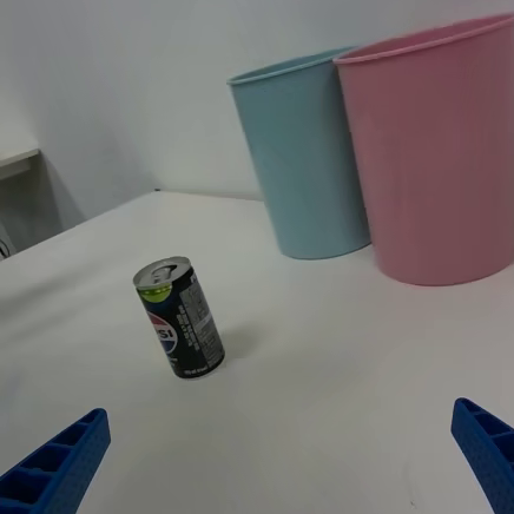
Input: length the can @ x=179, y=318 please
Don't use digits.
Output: One hundred thirteen millimetres
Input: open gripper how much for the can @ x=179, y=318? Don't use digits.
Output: Fifty-one millimetres
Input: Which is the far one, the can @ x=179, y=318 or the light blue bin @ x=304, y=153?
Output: The light blue bin
